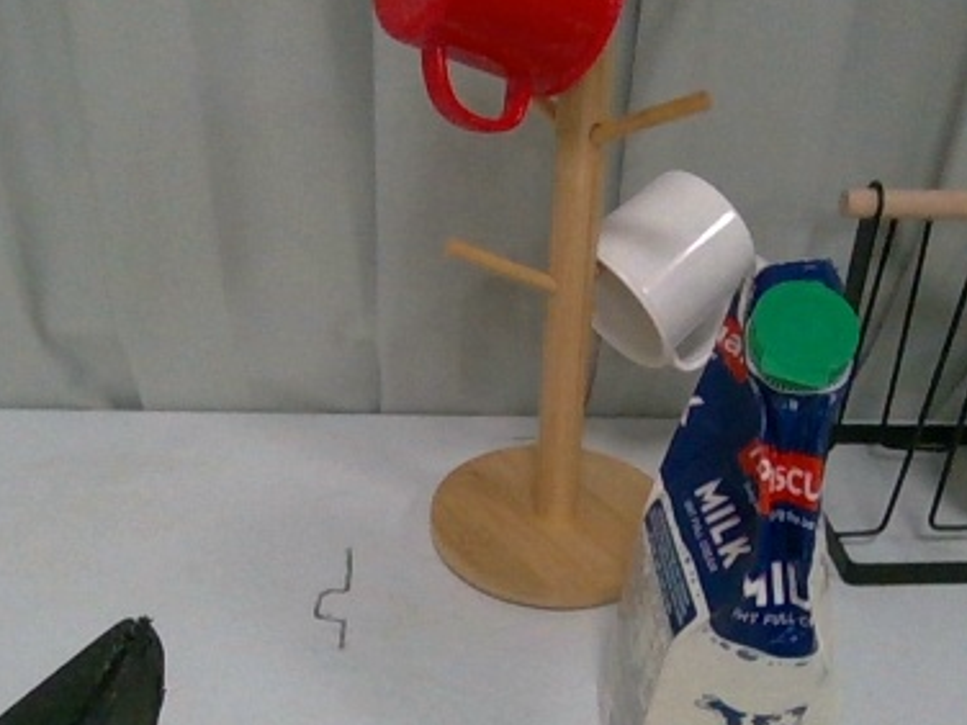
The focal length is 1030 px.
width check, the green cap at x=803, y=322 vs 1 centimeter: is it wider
yes

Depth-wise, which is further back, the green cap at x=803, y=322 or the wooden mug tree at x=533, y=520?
the wooden mug tree

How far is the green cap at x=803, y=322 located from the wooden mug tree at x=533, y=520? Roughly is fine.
about 0.25 meters

